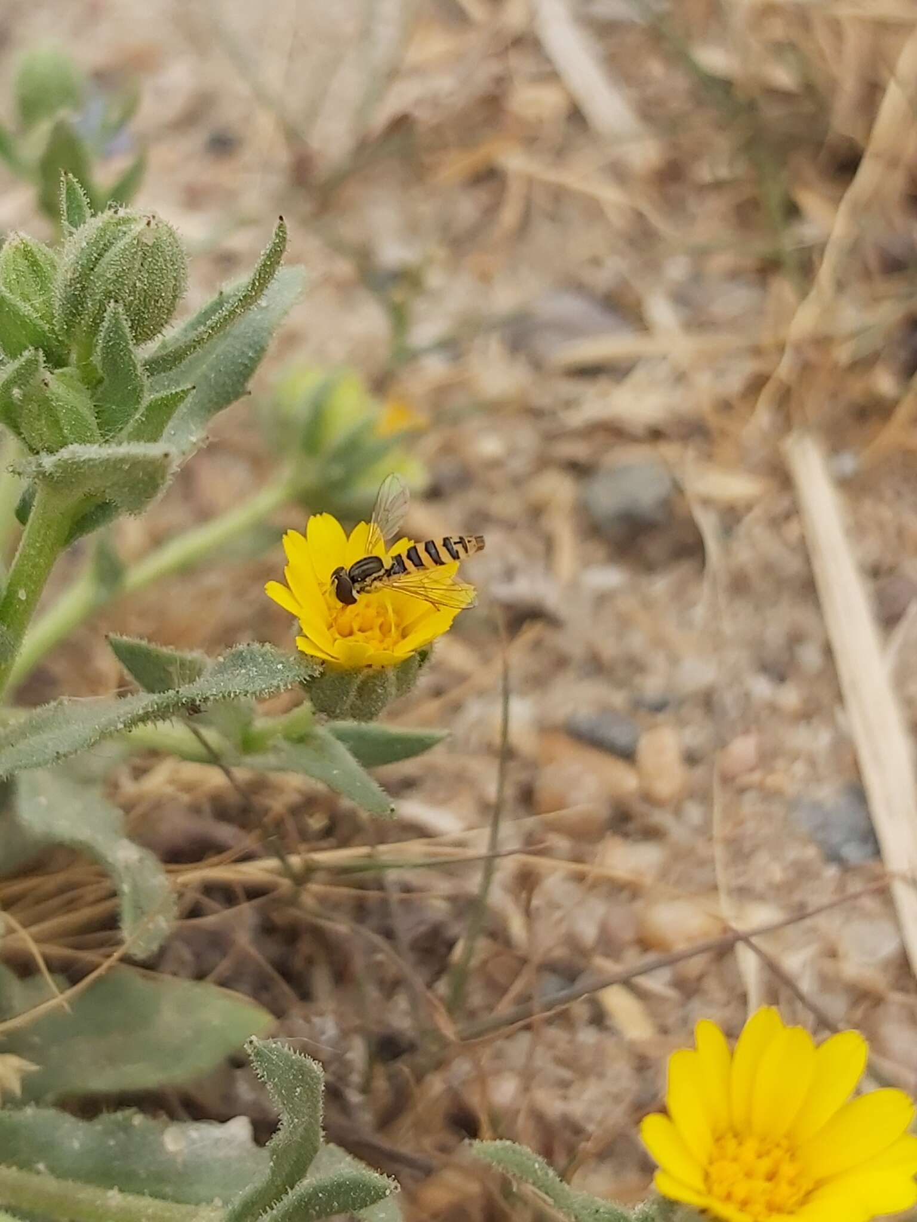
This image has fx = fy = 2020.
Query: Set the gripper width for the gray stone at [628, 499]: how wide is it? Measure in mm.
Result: 11 millimeters
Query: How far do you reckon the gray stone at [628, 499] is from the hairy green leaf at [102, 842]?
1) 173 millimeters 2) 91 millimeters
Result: 2) 91 millimeters
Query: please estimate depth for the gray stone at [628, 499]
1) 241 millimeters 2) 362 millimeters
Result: 1) 241 millimeters
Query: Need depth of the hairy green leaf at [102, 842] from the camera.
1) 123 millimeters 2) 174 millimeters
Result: 2) 174 millimeters
